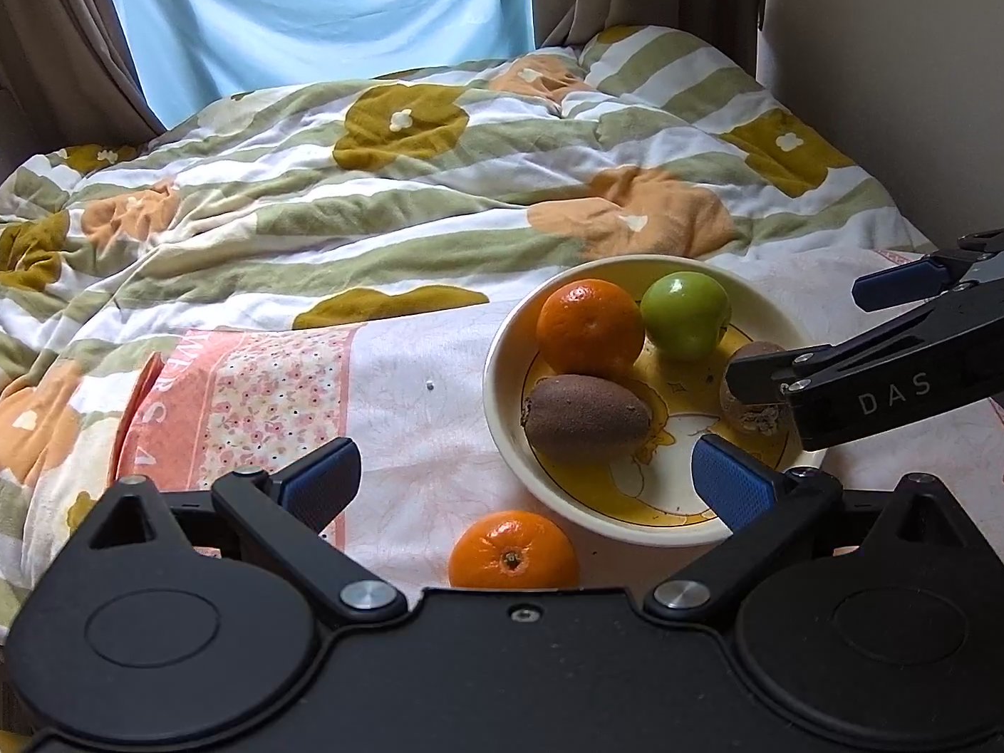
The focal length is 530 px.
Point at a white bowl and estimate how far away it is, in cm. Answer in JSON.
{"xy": [603, 500], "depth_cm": 26.7}
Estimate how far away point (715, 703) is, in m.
0.04
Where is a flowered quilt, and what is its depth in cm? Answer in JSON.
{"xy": [428, 188], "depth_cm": 79.4}
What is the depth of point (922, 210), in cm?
82.9
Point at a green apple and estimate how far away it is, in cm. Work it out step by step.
Pixel: (685, 310)
Edges: (675, 272), (700, 358)
Apparent size = sqrt((700 - 675)^2 + (358 - 272)^2) = 90 px
Actual size: about 5.4 cm
Depth = focal length * actual size / apparent size = 530 * 5.4 / 90 = 31.8 cm
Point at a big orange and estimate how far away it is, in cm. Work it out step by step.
Pixel: (591, 326)
Edges: (537, 322), (644, 332)
Apparent size = sqrt((644 - 537)^2 + (332 - 322)^2) = 107 px
Actual size: about 6.2 cm
Depth = focal length * actual size / apparent size = 530 * 6.2 / 107 = 30.7 cm
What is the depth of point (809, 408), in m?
0.13
